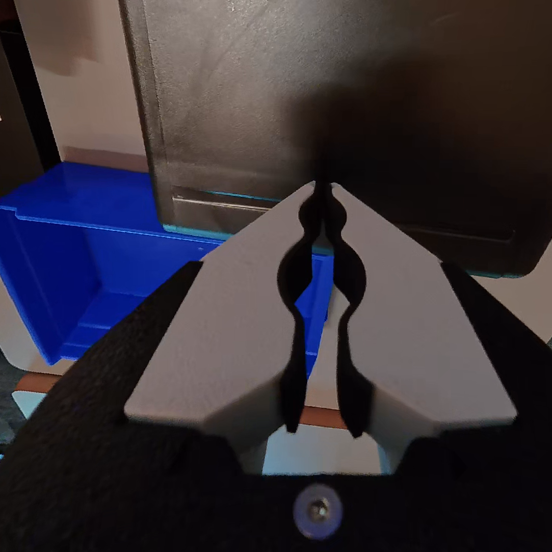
Between the point at [14, 259] and the point at [308, 364], the more distant from the lens is the point at [308, 364].
The camera's distance to the blue open bin at [71, 270] comes out to 485 mm.
The z-distance from the camera to the point at [179, 254] is 489 mm.
The picture puts the point at [550, 165] at a depth of 126 mm.
Seen from the camera, the point at [54, 151] lies at a depth of 430 mm.
The Euclidean distance from the blue open bin at [71, 270] to the point at [14, 259] measures 90 mm.
The nearer to the camera, of the point at [479, 380] and the point at [533, 56], is the point at [479, 380].
